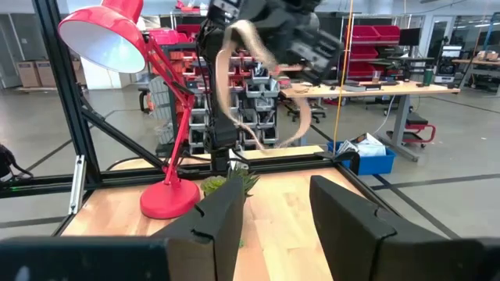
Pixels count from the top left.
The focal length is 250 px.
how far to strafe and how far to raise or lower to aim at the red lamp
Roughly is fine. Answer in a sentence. I'd say 9 inches left and 3 inches up.
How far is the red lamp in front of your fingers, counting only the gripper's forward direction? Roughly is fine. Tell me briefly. Still 12 inches.
